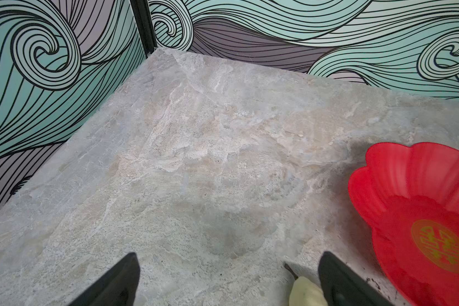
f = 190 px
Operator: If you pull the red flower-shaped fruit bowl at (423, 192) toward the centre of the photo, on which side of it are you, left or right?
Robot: left
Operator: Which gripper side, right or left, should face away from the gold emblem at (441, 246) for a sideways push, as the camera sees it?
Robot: left
